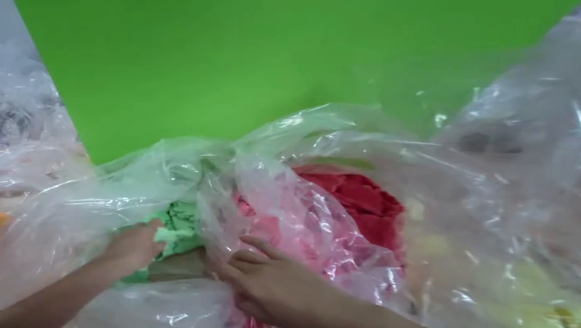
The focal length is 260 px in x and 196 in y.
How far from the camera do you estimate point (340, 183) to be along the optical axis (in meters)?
0.501

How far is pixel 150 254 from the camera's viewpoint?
0.872ft

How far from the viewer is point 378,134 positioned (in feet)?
1.269

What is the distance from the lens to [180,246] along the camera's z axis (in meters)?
0.357

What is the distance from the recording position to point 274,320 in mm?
218

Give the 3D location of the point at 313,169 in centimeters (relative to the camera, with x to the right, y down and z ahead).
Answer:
(3.3, 1.3, 51.5)

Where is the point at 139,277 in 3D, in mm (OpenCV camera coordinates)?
(-193, 213, 301)

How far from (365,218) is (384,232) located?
3.0cm

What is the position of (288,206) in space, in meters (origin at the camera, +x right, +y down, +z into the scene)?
(0.000, 0.062, 0.320)

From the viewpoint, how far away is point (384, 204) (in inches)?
19.16

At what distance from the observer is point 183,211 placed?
1.314 ft

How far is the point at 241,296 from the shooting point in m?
0.235

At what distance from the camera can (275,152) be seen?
1.062 ft
